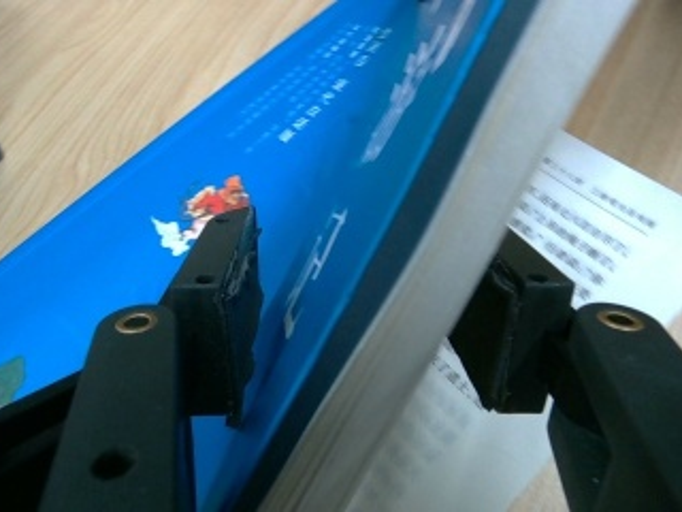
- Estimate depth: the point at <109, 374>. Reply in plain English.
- Its depth is about 6.1cm.
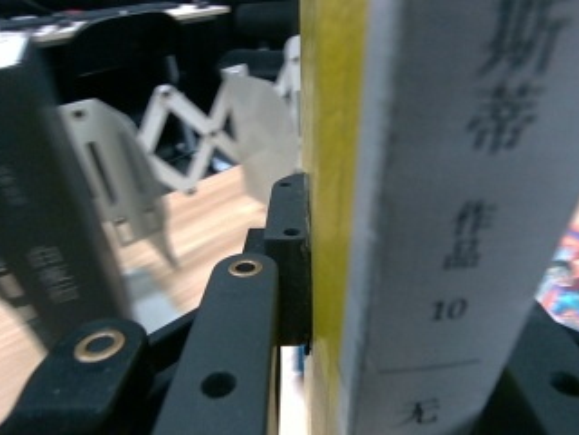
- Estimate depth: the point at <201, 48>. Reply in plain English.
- Its depth is about 206.9cm.
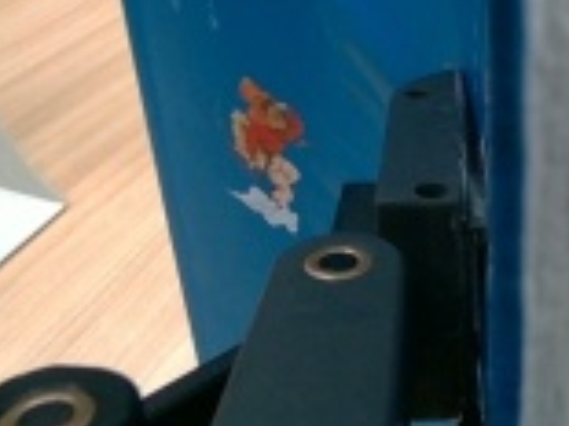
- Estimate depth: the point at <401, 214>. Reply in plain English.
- Its depth is about 8.0cm.
